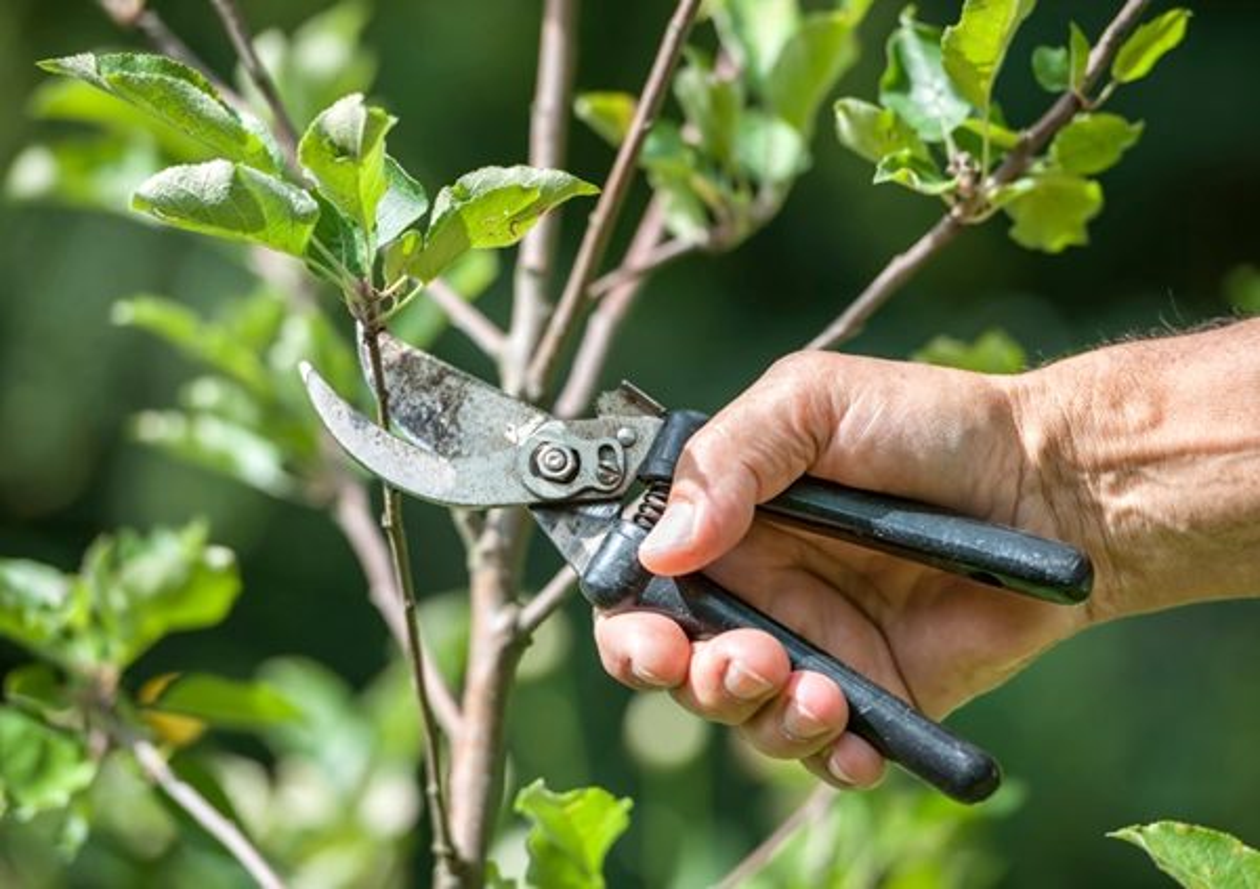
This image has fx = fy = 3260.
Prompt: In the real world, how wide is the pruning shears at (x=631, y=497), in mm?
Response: approx. 52 millimeters

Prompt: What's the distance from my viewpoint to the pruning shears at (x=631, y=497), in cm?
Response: approx. 87.9 centimeters

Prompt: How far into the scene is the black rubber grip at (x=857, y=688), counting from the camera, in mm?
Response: approx. 831 millimeters

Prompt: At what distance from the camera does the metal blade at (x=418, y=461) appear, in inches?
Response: approx. 32.6 inches

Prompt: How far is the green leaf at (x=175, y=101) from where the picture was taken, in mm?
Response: approx. 753 millimeters

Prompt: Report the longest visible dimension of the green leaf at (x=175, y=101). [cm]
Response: approx. 5.8 centimeters

